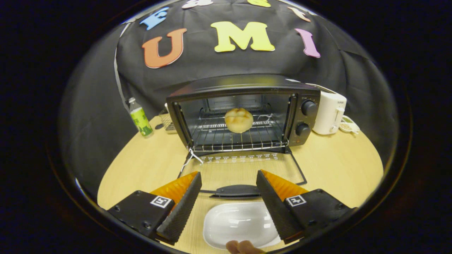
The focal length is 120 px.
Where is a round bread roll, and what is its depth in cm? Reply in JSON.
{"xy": [239, 120], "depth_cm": 24.6}
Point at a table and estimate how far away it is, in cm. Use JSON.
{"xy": [148, 165], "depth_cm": 27.3}
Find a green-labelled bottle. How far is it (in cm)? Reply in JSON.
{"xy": [140, 118], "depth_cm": 35.6}
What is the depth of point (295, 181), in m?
0.198
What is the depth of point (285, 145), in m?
0.252
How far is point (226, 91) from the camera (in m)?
0.189
